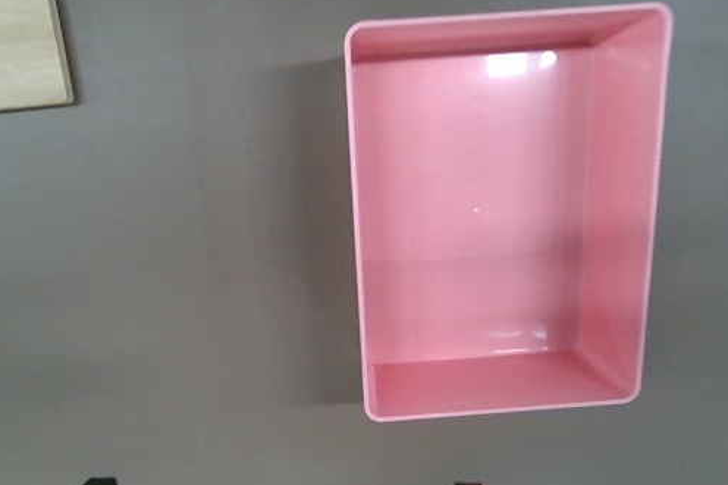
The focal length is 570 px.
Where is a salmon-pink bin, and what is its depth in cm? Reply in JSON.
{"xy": [508, 130], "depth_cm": 52.9}
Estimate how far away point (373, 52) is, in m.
0.494
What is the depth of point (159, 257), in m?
0.553
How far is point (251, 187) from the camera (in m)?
0.538
